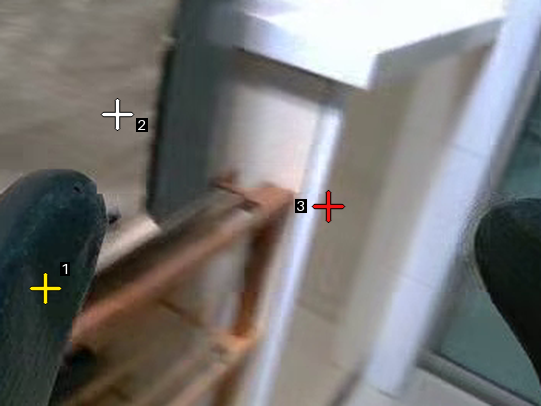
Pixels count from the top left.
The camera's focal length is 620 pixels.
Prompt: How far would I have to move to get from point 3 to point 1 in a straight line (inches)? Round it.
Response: 22

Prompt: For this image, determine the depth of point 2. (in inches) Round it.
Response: 14

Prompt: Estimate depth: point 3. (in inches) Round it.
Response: 25

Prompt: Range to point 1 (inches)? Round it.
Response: 3

